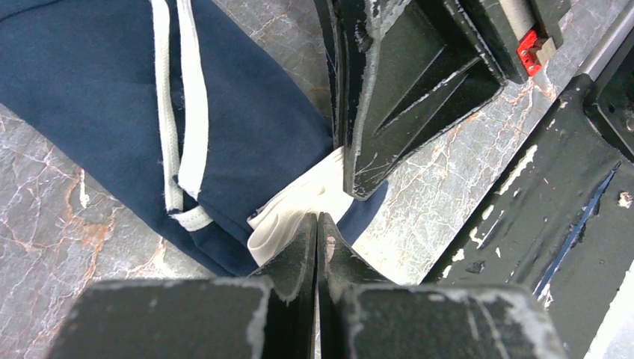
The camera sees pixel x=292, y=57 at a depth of 17.0 cm.
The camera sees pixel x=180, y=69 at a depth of 14.4 cm.
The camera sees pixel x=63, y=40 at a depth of 13.4 cm.
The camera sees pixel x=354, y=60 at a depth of 11.1 cm.
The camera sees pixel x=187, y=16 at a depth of 14.4 cm.
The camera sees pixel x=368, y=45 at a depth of 10.1 cm.
